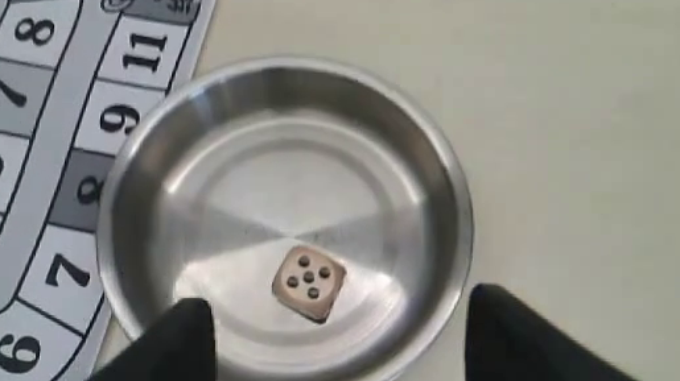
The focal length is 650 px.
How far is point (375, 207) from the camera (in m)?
0.353
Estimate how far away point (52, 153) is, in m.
0.374
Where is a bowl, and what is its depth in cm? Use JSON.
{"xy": [272, 160], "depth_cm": 36.5}
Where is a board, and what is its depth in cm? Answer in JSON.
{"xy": [38, 42], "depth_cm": 39.8}
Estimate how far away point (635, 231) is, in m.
0.349
